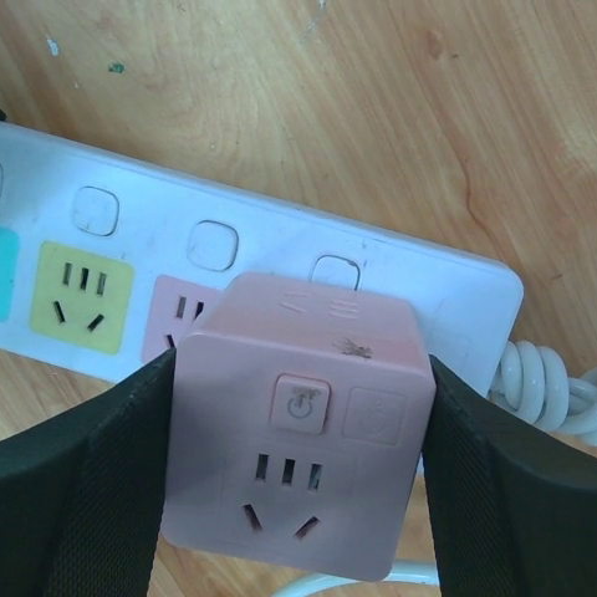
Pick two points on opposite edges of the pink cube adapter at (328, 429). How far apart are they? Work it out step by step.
Actual size ≈ 5.8 cm
Endpoints: (173, 401), (419, 446)
Size in the image = sqrt((419 - 173)^2 + (446 - 401)^2) = 250 px
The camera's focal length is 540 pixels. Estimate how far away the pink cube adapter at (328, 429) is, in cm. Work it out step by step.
Distance = focal length * actual size / size in the image = 540 * 5.8 / 250 = 12.5 cm
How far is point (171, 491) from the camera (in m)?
0.127
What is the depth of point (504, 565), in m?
0.075
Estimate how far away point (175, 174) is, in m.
0.177
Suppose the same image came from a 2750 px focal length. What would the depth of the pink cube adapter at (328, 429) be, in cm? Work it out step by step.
Distance = focal length * actual size / size in the image = 2750 * 5.8 / 250 = 63.8 cm
